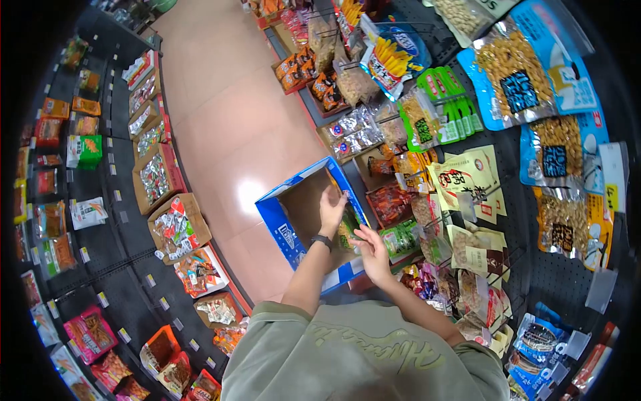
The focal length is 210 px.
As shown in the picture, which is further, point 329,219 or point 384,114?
point 384,114

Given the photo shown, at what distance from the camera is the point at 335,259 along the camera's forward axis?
2.449 ft

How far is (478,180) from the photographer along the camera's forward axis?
0.39m

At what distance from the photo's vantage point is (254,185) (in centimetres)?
124.8

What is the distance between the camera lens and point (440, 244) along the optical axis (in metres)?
0.78

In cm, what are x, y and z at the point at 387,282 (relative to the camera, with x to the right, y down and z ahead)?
(11.4, 14.2, 37.4)

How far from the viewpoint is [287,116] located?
108.9 cm

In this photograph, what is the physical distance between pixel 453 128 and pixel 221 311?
146.7 centimetres

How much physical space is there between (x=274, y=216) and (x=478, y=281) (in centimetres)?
54.2

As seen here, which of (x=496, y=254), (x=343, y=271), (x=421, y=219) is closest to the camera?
(x=496, y=254)

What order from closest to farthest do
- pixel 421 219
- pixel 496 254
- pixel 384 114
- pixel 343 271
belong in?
pixel 496 254 < pixel 343 271 < pixel 384 114 < pixel 421 219

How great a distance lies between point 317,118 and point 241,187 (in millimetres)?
693

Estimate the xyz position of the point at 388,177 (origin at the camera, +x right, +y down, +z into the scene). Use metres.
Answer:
(0.296, -0.162, 0.984)

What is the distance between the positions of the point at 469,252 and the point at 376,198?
22.89 inches

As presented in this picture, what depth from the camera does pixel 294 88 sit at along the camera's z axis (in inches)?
36.89

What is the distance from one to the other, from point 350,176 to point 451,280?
2.338ft

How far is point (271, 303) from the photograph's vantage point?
321 mm

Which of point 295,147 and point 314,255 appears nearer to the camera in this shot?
point 314,255

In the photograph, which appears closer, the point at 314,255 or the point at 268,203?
the point at 314,255

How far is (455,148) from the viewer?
557mm

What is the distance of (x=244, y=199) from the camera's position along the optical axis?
4.237ft

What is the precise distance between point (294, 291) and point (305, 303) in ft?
0.12

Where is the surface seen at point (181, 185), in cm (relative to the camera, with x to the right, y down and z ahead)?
(-90.8, -14.8, 101.2)
